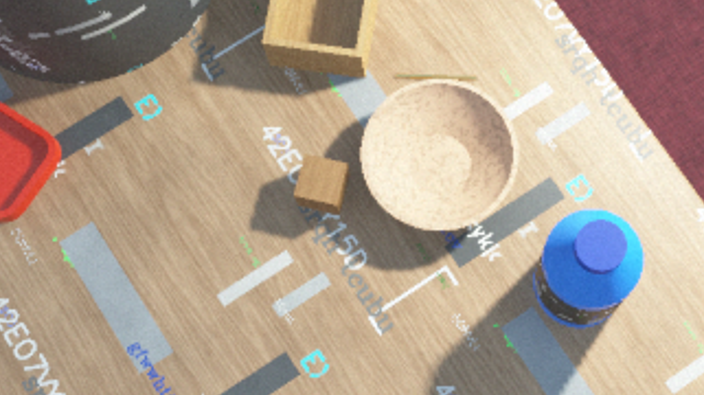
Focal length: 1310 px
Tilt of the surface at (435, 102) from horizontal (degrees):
46
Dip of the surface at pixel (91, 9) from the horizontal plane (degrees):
88
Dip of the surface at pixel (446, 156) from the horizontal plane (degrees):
0
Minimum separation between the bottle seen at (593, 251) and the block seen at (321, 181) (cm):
13.7
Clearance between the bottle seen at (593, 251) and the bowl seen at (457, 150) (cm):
4.1
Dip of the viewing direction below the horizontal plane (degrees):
76
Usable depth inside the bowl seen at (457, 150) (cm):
2.8
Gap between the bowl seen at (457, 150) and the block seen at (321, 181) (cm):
1.0
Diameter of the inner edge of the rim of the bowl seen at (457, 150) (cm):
9.7
